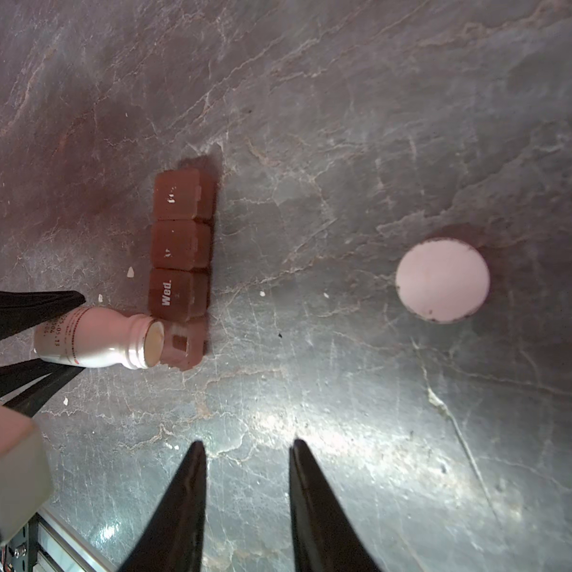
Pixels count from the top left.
Which side of the frame, left or right, is free of the thick white round tablet?

Left

Which side of the white bottle seen at (91, 338), left or right in the camera view, faces away from the thick white round tablet?

Left

Which direction, right or left, would you tug the white bottle seen at (91, 338) to get it farther from the middle of the image?

Left

